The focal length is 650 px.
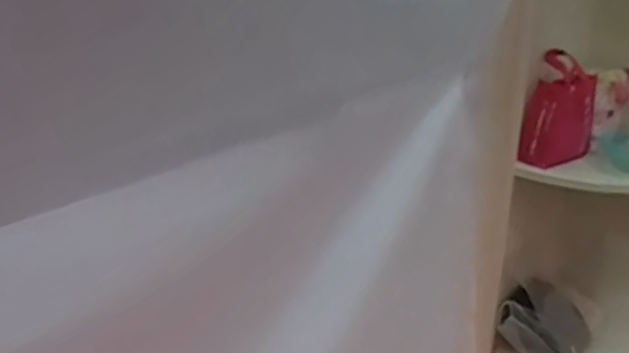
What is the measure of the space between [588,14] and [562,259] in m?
0.774

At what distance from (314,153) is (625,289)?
1886 mm

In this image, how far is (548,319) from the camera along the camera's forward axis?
183.3 centimetres

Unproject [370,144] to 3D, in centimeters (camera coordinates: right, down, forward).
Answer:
(4.4, -2.5, 50.9)

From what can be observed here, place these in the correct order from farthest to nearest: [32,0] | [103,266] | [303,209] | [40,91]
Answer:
[303,209], [103,266], [40,91], [32,0]

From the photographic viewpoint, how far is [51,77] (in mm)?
232

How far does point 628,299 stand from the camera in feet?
6.676

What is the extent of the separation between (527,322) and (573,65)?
77.0 centimetres

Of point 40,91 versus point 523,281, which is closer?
point 40,91

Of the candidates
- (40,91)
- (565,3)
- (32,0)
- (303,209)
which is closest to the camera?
(32,0)

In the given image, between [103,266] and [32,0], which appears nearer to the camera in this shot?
[32,0]

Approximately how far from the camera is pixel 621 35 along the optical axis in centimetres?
201.1

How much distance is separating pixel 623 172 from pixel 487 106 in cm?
136.8

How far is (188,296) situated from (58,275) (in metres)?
0.092

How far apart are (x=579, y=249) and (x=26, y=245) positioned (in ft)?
6.662

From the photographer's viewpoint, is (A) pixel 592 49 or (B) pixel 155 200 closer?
(B) pixel 155 200

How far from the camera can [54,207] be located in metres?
0.313

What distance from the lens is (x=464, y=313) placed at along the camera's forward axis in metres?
0.664

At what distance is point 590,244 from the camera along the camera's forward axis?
2048 millimetres

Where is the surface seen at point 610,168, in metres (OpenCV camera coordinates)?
(0.821, -0.023, 1.796)

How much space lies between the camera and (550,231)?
209.1cm

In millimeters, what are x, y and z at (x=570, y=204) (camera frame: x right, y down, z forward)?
(801, 87, 2030)

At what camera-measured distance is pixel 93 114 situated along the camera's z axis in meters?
0.283
